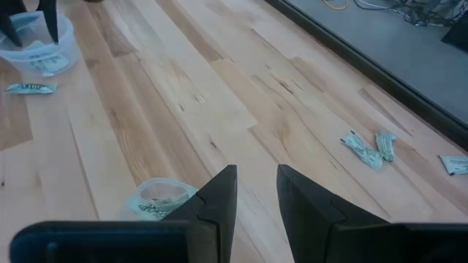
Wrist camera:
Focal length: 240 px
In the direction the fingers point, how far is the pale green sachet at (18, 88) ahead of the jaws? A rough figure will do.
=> Only counting the approach direction, the pale green sachet at (18, 88) is forward of the fingertip plane by 24 cm.
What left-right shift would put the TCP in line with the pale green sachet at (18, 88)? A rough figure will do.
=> Compared with the fingertips, the pale green sachet at (18, 88) sits off to the side by 31 cm left.
